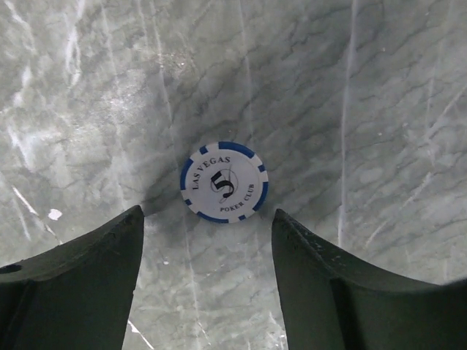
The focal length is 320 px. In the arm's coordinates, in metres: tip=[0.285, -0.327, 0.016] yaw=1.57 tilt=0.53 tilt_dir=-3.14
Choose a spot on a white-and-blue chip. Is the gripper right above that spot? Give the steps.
White-and-blue chip: pixel (225, 180)
Spot straight below the gripper: (208, 212)
Error right in the picture ≈ 0.007 m
Error up in the picture ≈ 0.016 m
Picture right, in the arm's axes = (cos(yaw), sin(yaw)) = (cos(1.57), sin(1.57)) = (0.001, 1.000)
Picture up, in the arm's axes = (-sin(yaw), cos(yaw)) = (-1.000, 0.001)
Move = error right × picture right + error up × picture up = 0.007 × (0.001, 1.000) + 0.016 × (-1.000, 0.001) = (-0.016, 0.007) m
Goal = tip + move = (0.285, -0.327) + (-0.016, 0.007) = (0.269, -0.320) m
Distance to move = √((-0.016)² + 0.007²) = 0.017 m
Lined up (within 0.02 m)? 0.017 < 0.02, so yes
